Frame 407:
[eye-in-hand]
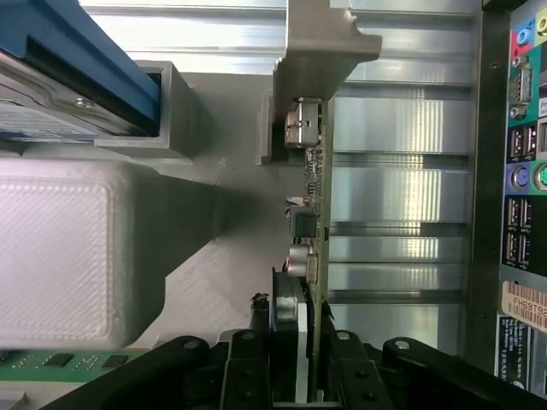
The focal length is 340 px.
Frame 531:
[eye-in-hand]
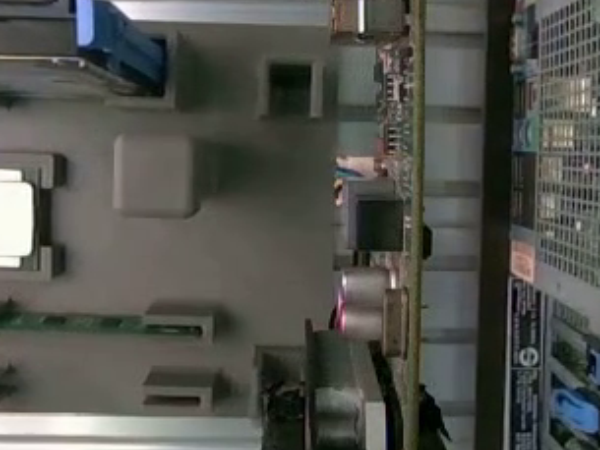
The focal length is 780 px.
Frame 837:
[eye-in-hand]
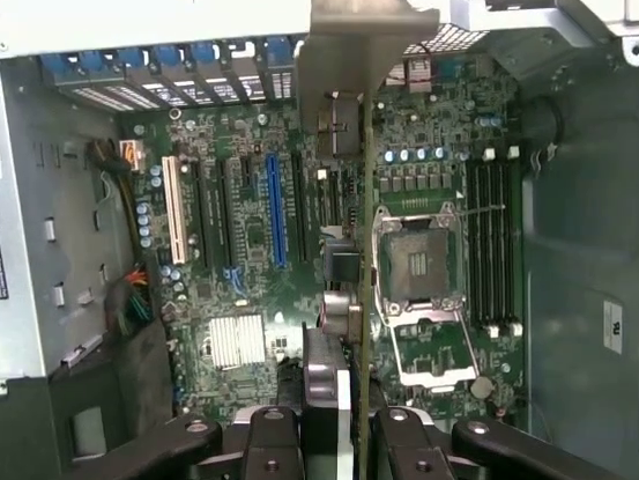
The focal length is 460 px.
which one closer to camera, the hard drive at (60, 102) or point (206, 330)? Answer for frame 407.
hard drive at (60, 102)
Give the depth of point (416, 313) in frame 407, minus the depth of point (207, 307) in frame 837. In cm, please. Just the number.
-18
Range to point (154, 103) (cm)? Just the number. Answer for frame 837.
33
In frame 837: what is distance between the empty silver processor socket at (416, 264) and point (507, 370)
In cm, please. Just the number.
13
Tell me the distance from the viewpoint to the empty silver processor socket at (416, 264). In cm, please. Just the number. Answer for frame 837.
39
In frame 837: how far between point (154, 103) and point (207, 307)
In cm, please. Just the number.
17
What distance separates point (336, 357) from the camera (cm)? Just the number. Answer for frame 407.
9
